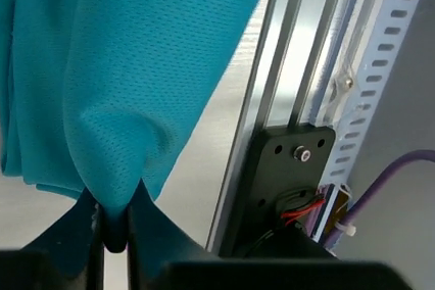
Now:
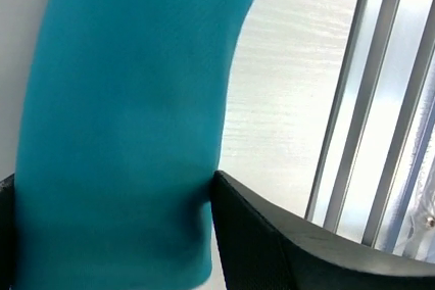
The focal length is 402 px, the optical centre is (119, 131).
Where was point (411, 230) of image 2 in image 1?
[333, 93]
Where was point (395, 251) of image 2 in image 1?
[318, 116]
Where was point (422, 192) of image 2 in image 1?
[344, 57]
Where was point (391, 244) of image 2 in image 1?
[316, 109]
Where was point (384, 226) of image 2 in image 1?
[311, 92]
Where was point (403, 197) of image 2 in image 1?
[328, 64]
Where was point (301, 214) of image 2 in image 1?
[244, 86]
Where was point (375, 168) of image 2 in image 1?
[309, 35]
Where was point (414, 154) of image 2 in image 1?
[341, 19]
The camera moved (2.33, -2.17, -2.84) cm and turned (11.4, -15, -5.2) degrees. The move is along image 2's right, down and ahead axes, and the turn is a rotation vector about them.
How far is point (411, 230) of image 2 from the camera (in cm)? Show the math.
Same point in image 1: (333, 93)
Lens distortion: too large to triangulate
Estimated depth ≈ 24.3 cm
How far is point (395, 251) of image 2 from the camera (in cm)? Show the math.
Same point in image 1: (318, 116)
Lens distortion: too large to triangulate
Estimated depth ≈ 24.5 cm
